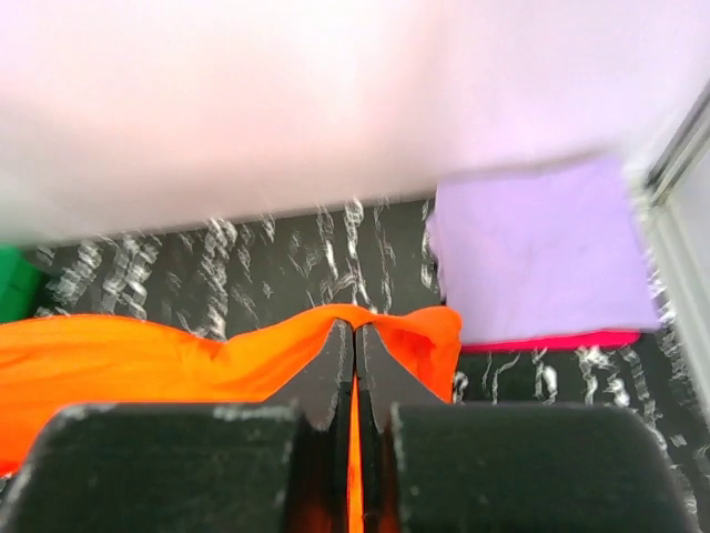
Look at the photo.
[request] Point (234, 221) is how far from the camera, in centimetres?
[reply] 69.4
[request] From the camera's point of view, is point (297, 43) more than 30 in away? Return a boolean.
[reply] False
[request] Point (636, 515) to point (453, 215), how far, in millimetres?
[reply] 560
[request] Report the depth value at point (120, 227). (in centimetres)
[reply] 71.2
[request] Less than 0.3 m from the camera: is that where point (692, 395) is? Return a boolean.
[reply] False
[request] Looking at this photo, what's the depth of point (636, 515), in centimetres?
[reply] 2.9
